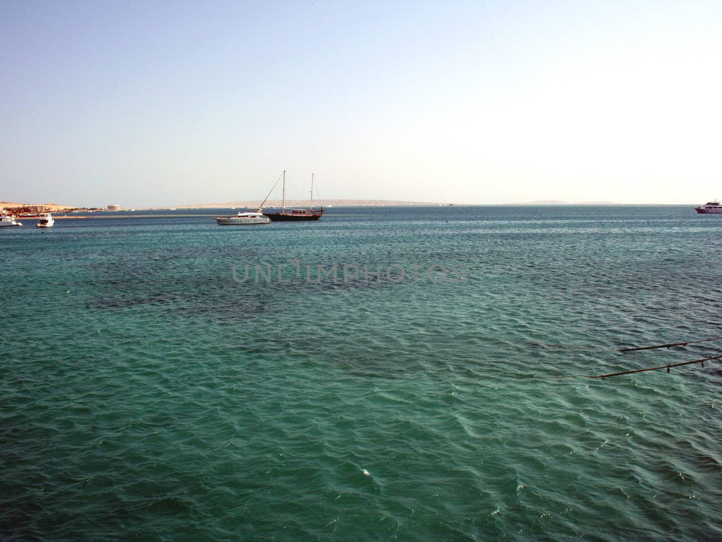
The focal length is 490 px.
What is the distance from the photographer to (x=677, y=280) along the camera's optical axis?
37339 mm

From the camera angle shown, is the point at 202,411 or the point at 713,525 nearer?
the point at 713,525

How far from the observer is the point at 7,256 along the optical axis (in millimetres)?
58098

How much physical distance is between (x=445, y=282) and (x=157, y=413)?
26.9m

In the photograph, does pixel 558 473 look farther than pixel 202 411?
No

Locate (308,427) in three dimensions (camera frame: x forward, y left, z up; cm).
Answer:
(1299, 142, -420)

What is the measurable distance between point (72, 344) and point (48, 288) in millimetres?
18054

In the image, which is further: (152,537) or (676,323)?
(676,323)

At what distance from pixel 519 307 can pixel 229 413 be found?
19019mm

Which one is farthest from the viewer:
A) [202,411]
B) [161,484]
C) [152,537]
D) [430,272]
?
[430,272]

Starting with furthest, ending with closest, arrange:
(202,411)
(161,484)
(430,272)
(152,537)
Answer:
(430,272) → (202,411) → (161,484) → (152,537)

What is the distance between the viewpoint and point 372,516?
9359 millimetres

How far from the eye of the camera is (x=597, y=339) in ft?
68.9

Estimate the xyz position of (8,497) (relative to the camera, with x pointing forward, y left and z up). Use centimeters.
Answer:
(967, 717, -460)

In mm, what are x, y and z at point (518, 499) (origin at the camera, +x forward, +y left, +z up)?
(9840, -3154, -4578)

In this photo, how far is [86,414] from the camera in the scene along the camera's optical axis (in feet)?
44.7

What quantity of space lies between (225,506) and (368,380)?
24.2 ft

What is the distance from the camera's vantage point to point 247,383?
53.0 ft

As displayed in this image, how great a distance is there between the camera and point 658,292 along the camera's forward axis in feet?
106

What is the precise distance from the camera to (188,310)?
27515 millimetres

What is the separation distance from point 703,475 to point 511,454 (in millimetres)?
3898

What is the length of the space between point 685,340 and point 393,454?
15612 millimetres

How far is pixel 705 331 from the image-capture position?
872 inches
